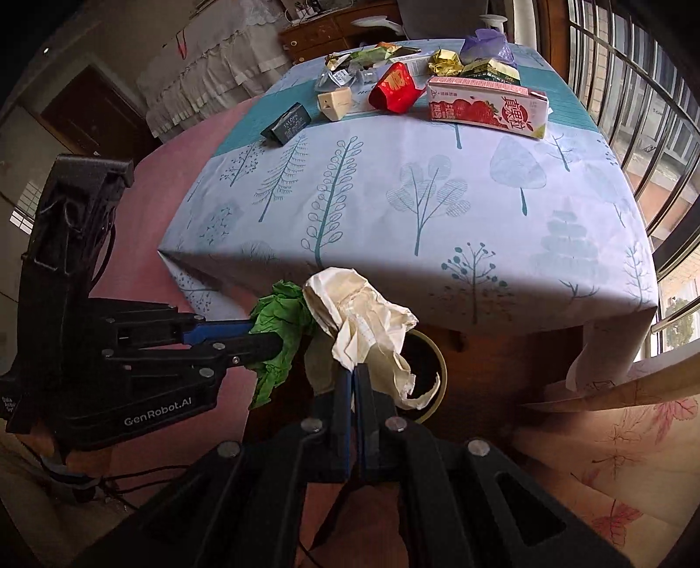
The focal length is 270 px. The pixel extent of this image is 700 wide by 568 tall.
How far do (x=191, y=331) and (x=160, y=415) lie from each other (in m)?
0.077

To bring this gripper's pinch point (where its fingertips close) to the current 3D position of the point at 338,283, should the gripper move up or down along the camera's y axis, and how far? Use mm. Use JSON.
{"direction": "up", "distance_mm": 46}

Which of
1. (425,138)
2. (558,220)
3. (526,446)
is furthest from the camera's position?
(526,446)

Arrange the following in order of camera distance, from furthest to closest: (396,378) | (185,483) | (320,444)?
(396,378)
(320,444)
(185,483)

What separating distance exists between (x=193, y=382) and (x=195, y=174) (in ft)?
3.029

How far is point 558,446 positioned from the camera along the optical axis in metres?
0.355

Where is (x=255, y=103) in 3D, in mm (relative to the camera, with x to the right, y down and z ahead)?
(-227, -468, 477)

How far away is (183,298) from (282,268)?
375 millimetres

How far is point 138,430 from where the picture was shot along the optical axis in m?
0.069

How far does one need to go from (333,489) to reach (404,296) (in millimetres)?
625

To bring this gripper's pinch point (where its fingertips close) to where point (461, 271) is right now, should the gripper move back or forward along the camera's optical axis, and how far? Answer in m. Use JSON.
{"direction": "forward", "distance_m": 0.059}

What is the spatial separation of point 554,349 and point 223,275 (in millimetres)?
903

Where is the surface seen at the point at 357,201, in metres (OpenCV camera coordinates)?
(0.006, -0.094, 0.242)

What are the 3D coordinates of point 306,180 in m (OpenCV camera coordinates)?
(-0.051, -0.137, 0.281)

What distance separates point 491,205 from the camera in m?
0.194

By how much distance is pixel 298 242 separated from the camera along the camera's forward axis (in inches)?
9.79

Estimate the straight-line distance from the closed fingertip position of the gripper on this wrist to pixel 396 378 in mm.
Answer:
22

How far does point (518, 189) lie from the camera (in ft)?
0.624

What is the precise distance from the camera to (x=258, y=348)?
0.493 ft

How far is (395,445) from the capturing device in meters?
0.073

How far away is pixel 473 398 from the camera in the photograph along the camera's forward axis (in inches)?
27.69

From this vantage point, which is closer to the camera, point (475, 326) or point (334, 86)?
point (475, 326)

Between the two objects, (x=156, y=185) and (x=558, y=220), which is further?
(x=156, y=185)

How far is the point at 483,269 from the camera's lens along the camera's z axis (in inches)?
7.11

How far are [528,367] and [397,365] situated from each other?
0.774 meters

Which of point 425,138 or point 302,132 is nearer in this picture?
point 425,138

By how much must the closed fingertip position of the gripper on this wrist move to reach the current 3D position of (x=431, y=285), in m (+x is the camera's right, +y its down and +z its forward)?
(0.064, -0.049, 0.080)
